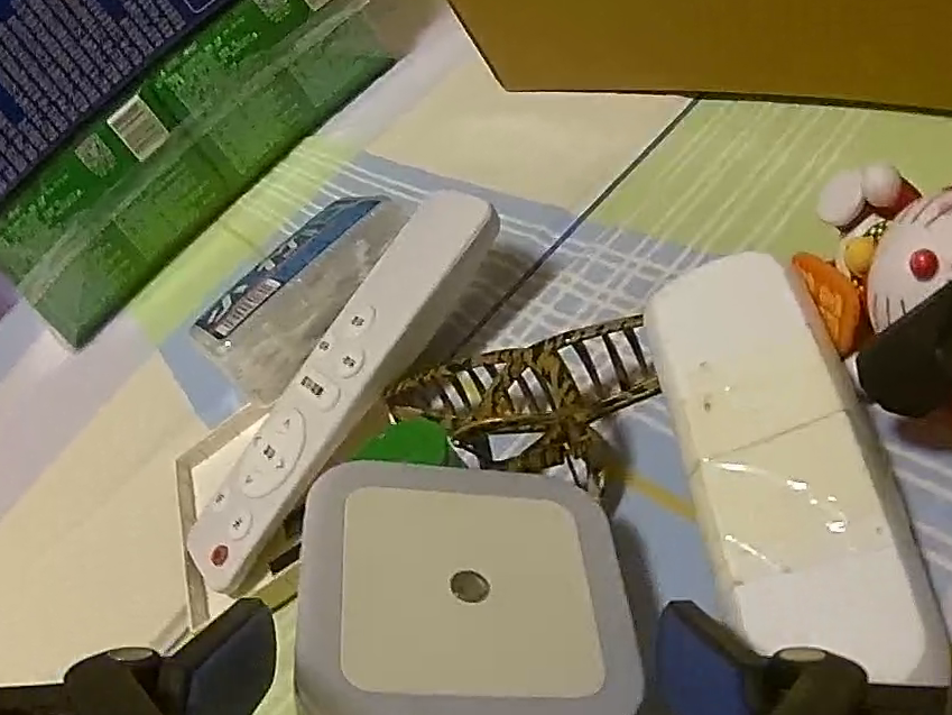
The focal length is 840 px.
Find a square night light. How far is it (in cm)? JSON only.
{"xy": [471, 614], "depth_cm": 14.4}
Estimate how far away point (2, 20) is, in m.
0.348
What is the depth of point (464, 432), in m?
0.220
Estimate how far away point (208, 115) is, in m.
0.432
